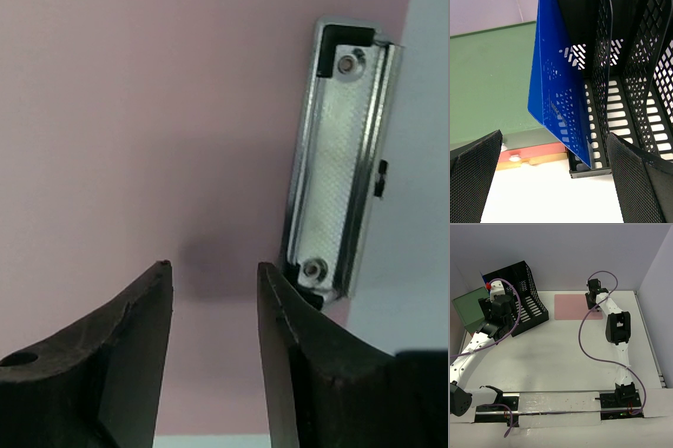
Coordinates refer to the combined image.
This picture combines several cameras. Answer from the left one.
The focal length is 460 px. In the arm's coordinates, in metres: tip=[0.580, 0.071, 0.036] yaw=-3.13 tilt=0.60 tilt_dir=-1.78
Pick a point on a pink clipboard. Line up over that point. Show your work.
Pink clipboard: pixel (78, 86)
Going straight down, the gripper lands at: (208, 256)
Offset right in the image ≈ -0.038 m
Offset up in the image ≈ 0.057 m
Image right, in the arm's axes = (cos(yaw), sin(yaw)) = (cos(-3.13), sin(-3.13)) = (-1.000, -0.012)
Image up, in the arm's axes = (-sin(yaw), cos(yaw)) = (0.012, -1.000)
Move = offset right × image right + offset up × image up = -0.038 × (-1.000, -0.012) + 0.057 × (0.012, -1.000) = (0.039, -0.057) m
Goal = tip + move = (0.580, 0.071) + (0.039, -0.057) = (0.619, 0.014) m
Distance to move = √(0.039² + (-0.057)²) = 0.069 m
Lined up before the move (within 0.02 m)? 0.069 ≥ 0.02, so no
